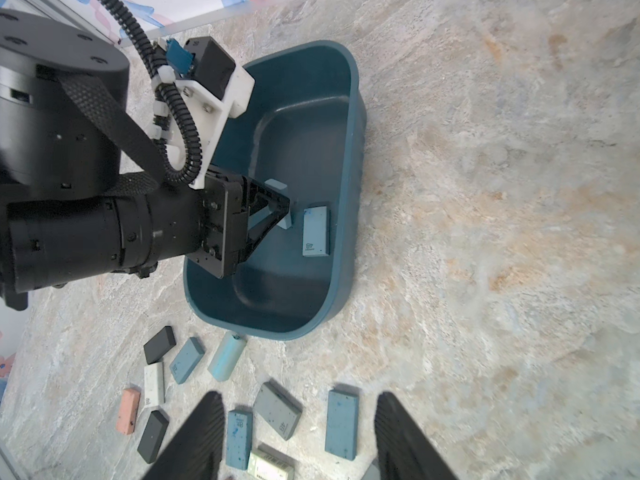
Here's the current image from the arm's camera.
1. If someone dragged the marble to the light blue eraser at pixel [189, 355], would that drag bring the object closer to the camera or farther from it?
farther
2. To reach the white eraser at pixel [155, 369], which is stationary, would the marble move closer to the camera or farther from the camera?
farther
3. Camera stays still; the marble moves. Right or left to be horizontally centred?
left
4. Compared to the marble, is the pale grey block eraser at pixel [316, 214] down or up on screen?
up
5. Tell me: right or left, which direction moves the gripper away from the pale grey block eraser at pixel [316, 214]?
left
